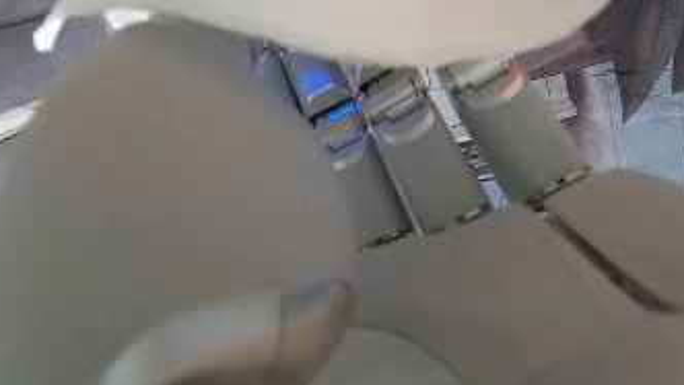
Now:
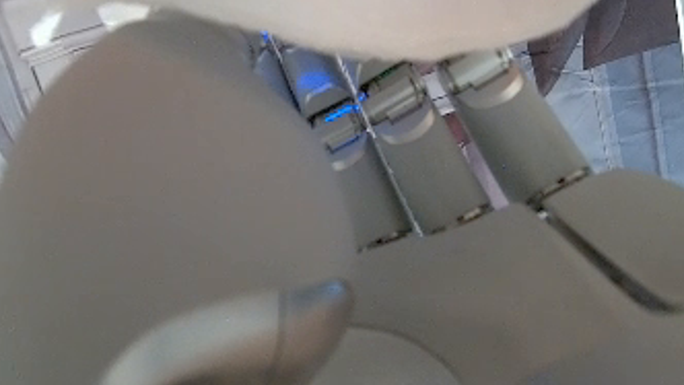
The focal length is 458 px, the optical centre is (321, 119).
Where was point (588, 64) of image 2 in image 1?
[677, 88]
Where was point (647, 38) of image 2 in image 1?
out of view
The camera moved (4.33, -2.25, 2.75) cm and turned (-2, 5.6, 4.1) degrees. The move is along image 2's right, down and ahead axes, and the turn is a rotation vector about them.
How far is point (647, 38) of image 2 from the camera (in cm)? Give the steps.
Same point in image 1: out of view, so can't triangulate
Estimated depth: about 59.3 cm
